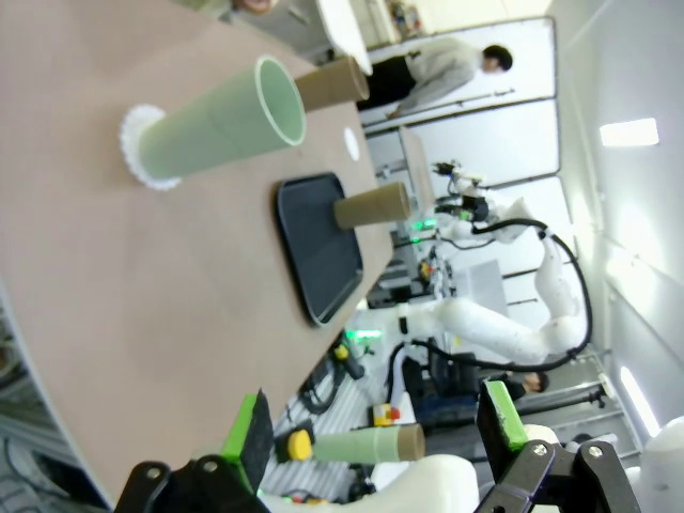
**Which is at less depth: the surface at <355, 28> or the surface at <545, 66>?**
The surface at <355, 28>, it seems.

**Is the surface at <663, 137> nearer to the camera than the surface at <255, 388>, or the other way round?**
Going with the surface at <255, 388>.

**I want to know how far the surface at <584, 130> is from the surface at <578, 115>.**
Approximately 19 centimetres.

